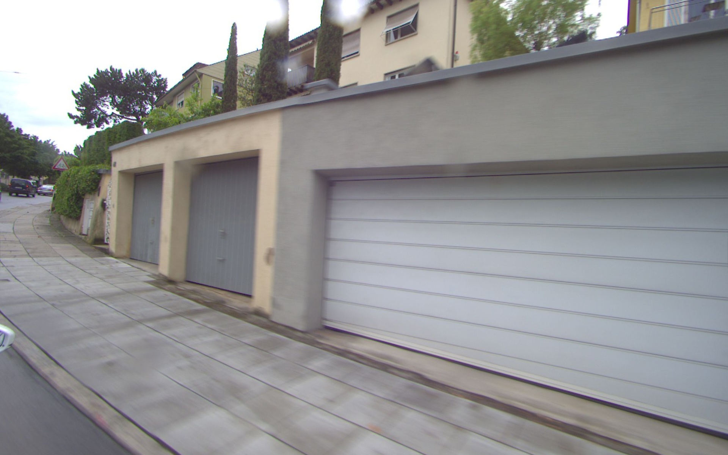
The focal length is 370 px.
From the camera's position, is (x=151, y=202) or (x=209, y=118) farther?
(x=151, y=202)

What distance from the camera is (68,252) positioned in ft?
29.8

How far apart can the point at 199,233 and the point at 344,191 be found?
3517 millimetres

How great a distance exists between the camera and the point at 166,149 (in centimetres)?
722

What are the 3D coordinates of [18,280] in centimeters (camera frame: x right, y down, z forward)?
(-585, 68, 632)

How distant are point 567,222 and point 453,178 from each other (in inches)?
49.2

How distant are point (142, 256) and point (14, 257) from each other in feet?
8.17

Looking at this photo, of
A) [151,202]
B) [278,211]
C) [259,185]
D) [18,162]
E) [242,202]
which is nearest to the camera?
[278,211]

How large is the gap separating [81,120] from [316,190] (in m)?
47.6

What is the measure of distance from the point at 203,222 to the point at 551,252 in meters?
5.79

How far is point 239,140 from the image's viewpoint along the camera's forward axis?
573cm

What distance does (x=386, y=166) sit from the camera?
13.9 feet

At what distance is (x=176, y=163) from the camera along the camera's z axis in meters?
7.01

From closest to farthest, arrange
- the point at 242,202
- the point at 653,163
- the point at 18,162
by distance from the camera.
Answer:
the point at 653,163 → the point at 242,202 → the point at 18,162

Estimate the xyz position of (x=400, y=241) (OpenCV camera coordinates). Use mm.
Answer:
(430, 44, 4581)

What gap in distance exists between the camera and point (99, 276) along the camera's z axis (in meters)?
6.95

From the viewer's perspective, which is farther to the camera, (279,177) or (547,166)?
(279,177)

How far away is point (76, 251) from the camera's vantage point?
928cm

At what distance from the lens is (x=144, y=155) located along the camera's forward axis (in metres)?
7.82

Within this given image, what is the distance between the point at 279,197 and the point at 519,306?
3292 millimetres

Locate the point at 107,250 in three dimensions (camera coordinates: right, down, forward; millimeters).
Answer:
(-6319, 300, 9174)

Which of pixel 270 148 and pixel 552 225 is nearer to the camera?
pixel 552 225

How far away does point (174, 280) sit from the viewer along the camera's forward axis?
279 inches
